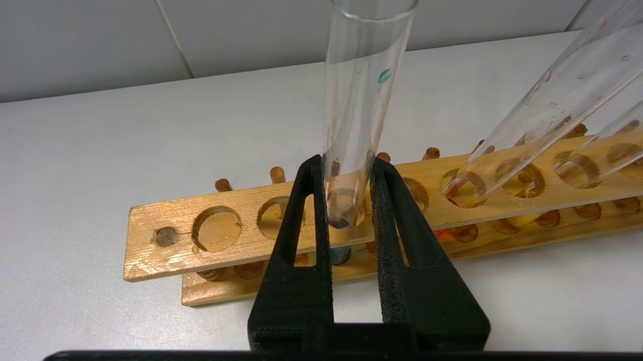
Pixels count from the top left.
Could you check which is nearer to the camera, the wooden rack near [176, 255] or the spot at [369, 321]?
Going with the wooden rack near [176, 255].

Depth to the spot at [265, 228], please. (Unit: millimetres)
Roughly 154mm.

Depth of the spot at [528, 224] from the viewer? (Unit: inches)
It's 8.7in away.

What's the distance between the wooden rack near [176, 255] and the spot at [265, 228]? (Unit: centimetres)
approx 4.1cm

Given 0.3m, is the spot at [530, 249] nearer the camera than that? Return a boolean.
true

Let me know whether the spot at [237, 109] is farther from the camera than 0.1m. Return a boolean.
true

